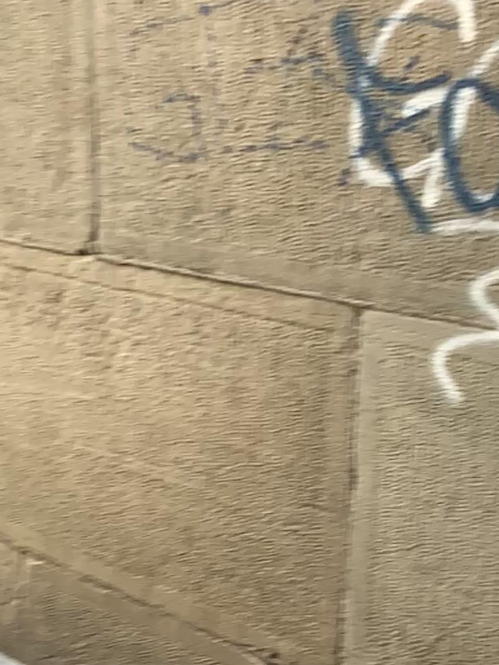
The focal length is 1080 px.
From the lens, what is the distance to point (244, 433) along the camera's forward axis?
252 centimetres

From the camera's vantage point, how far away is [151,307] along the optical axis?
2.69m

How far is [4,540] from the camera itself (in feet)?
10.8

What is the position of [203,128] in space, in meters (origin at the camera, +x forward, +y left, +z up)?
(2.49, 0.10, 0.46)

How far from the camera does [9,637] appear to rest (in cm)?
334

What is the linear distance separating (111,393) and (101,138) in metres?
0.64

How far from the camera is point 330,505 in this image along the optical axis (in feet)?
7.77

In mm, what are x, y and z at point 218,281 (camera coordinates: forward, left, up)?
(2521, 71, 117)

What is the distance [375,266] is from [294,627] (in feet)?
2.91

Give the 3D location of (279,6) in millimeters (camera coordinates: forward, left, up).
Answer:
(2291, -64, 673)

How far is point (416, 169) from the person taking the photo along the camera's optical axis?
2096 mm

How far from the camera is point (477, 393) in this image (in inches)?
81.1

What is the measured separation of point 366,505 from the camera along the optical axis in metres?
2.29

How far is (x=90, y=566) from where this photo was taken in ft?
9.88
